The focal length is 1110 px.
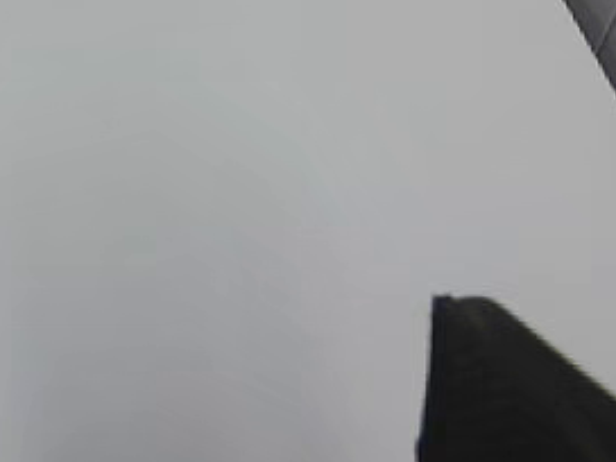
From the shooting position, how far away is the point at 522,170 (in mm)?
435

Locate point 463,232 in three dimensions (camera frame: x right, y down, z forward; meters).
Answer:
(0.056, 0.000, 0.417)

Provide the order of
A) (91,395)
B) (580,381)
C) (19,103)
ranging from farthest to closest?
(19,103)
(91,395)
(580,381)

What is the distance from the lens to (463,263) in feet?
1.344

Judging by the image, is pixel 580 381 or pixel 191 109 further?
pixel 191 109

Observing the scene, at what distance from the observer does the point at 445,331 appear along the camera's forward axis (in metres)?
0.116

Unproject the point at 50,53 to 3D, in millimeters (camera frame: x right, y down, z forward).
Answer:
(-103, -72, 437)

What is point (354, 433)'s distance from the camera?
37.0 centimetres

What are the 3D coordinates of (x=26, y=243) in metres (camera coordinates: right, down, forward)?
(-0.100, 0.005, 0.389)

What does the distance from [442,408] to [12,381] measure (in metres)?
0.268

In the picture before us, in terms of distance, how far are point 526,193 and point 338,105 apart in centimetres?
7.8

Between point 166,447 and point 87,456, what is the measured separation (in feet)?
0.083

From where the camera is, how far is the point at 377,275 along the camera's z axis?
403 mm

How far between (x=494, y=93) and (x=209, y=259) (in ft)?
0.457

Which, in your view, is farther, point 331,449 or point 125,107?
point 125,107

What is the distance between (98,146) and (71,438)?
0.381ft

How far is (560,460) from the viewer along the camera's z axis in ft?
0.302

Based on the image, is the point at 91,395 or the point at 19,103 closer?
the point at 91,395

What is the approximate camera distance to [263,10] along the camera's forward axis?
0.463m

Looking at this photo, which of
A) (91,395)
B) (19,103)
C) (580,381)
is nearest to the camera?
(580,381)

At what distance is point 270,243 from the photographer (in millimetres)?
403

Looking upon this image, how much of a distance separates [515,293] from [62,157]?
0.561 ft

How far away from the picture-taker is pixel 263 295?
1.286 ft
